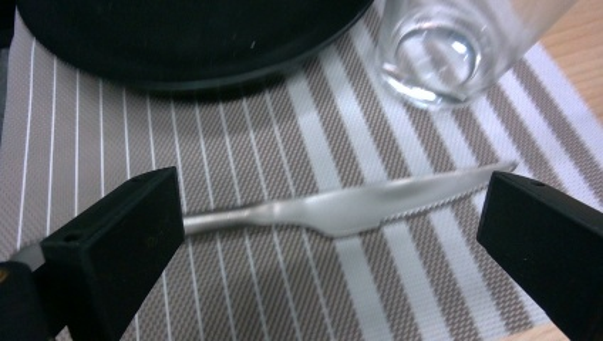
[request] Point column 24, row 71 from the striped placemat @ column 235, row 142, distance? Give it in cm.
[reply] ~13.7 centimetres
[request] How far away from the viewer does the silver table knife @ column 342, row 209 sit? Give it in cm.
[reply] ~14.1 centimetres
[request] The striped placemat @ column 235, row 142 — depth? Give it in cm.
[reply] ~15.9 centimetres
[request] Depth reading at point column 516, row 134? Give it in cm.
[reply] ~15.9 centimetres
